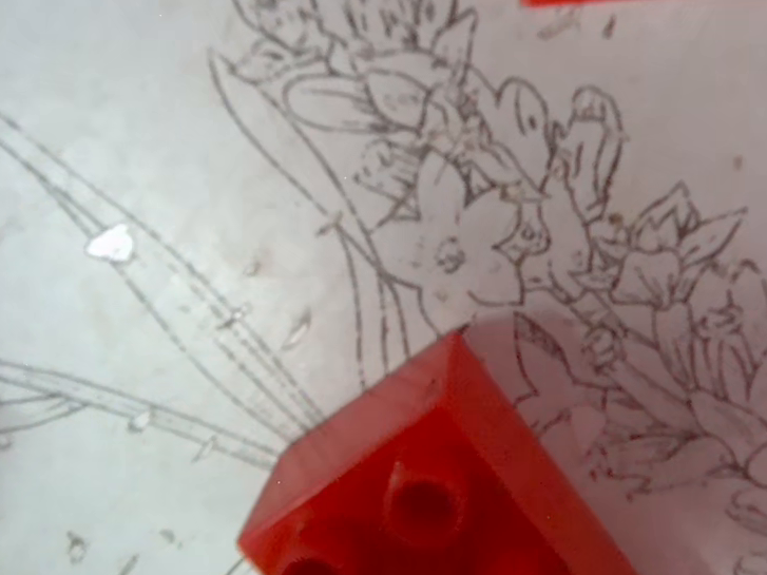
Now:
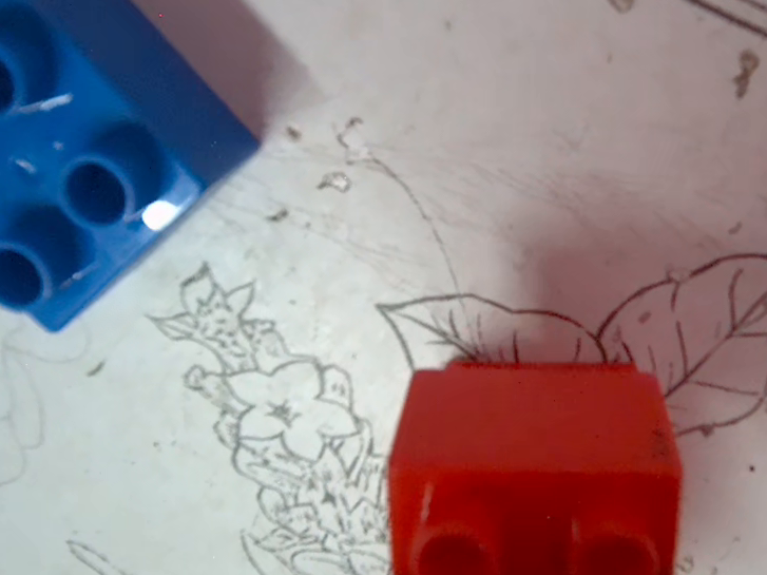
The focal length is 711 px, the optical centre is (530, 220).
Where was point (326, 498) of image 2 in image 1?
out of view
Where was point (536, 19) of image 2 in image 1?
out of view
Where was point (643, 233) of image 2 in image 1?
out of view
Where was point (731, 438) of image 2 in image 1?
out of view
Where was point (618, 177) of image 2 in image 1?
out of view
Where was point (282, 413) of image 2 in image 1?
out of view
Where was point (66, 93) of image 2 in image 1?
out of view
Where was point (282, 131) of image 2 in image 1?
out of view
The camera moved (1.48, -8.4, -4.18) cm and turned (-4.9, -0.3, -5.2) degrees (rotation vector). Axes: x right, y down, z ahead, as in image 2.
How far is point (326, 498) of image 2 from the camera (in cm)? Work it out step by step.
In image 1: out of view, so can't triangulate
Estimated depth ~ 12.7 cm
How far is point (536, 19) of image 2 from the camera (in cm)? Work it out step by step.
In image 1: out of view, so can't triangulate
Estimated depth ~ 9.9 cm
